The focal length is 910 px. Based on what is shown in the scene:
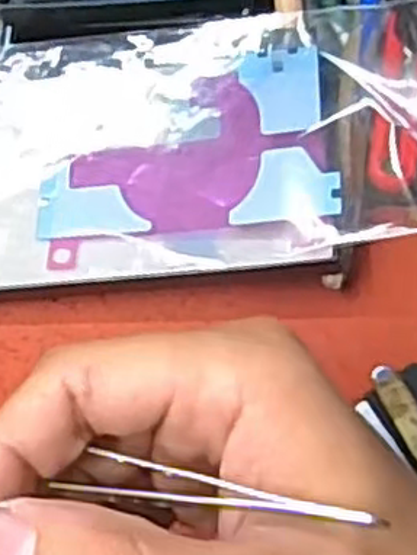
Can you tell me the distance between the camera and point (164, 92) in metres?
0.348

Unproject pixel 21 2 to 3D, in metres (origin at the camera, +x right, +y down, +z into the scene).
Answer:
(-0.075, -0.110, 0.355)

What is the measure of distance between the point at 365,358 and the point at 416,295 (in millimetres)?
33

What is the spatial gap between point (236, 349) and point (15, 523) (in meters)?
0.057

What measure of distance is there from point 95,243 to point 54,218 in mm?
20

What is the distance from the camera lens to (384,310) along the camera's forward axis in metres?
0.340

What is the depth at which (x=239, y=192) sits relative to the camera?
0.331 metres

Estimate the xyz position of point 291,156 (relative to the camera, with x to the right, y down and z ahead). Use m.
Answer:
(0.030, -0.044, 0.327)

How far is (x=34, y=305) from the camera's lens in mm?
353

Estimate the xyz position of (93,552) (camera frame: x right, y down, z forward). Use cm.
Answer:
(-2.2, 5.1, 18.1)

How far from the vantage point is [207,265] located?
1.070ft

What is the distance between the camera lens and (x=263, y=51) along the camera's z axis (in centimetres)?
34.0

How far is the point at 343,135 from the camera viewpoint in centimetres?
33.8

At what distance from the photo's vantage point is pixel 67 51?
35.7 centimetres

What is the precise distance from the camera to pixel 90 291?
353 mm

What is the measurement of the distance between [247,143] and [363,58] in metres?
0.062
